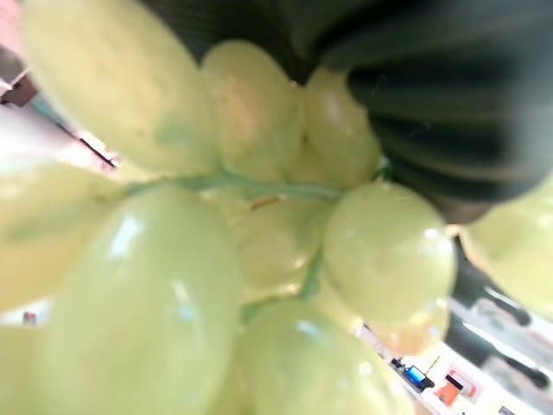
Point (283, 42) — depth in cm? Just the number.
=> 6.3
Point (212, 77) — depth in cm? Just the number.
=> 6.4
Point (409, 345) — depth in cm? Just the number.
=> 7.4
